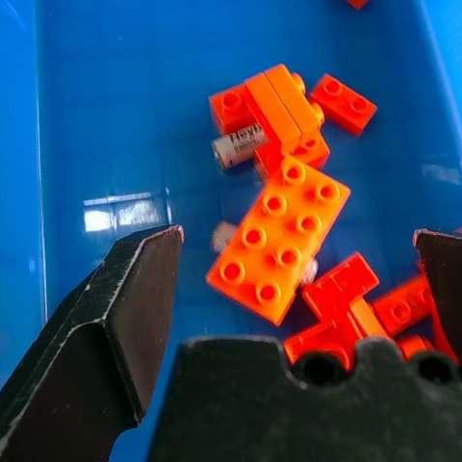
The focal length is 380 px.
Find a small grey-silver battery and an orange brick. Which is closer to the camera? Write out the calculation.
Small grey-silver battery: at (234, 148), depth ≈ 17.5 cm
Orange brick: at (283, 230), depth ≈ 14.7 cm
Comparison: 14.7 < 17.5
Closer to the camera: orange brick
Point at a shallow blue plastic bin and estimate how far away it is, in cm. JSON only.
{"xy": [92, 130], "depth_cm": 18.4}
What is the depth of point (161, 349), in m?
0.082
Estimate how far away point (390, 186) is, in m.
0.188
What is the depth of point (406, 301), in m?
0.164
